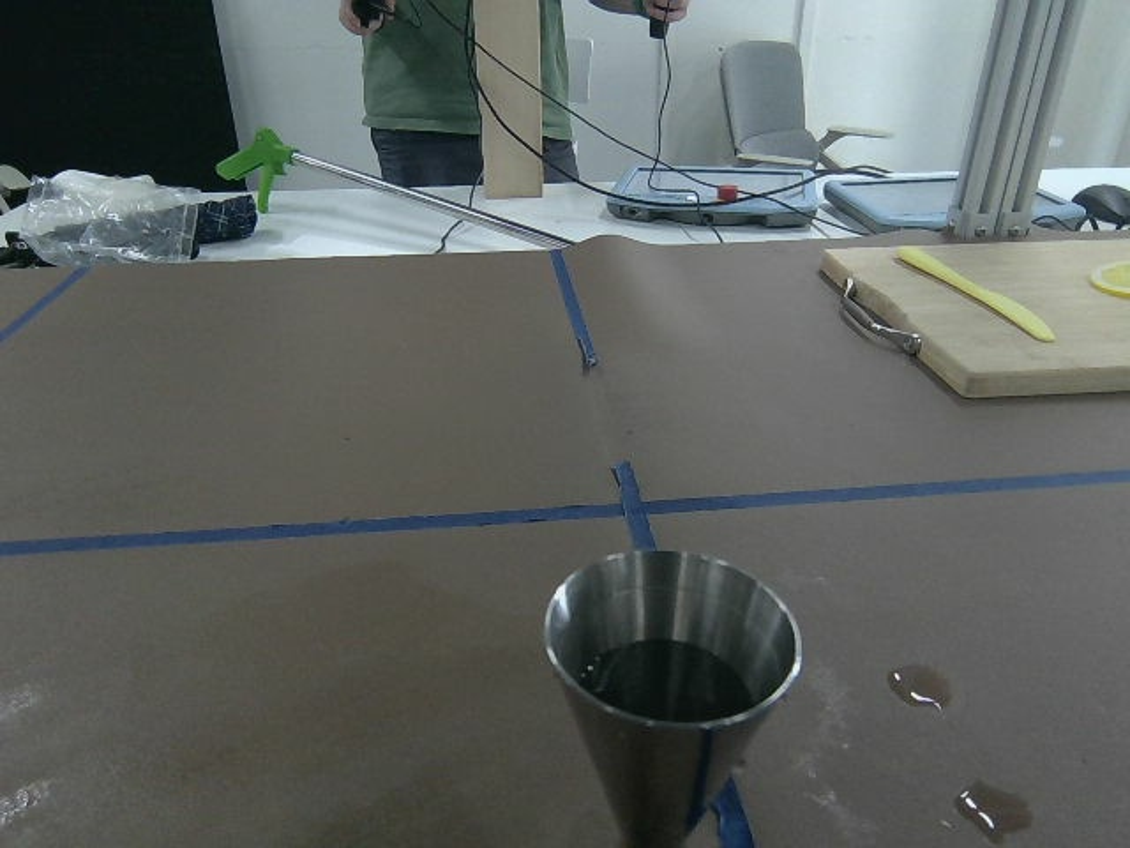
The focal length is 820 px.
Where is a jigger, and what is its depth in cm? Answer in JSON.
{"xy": [673, 649], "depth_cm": 17.5}
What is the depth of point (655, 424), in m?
0.458
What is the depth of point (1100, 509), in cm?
38.6
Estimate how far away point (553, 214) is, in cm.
121.6
